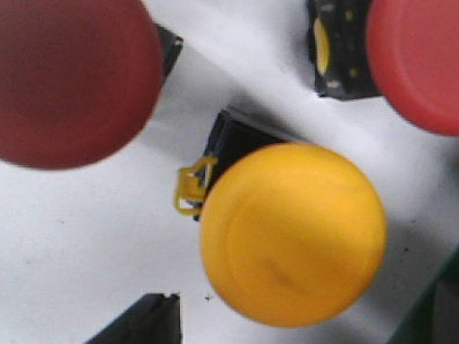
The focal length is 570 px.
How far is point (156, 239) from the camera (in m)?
0.183
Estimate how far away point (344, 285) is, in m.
0.117
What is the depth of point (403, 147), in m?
0.192
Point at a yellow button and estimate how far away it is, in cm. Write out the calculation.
Pixel: (294, 229)
Endpoints: (201, 234), (385, 234)
Size in pixels = 385 − 201 = 184 px
Physical size ≈ 3.8 cm
Depth = focal length × physical size / size in pixels = 570 × 3.8 / 184 = 11.8 cm
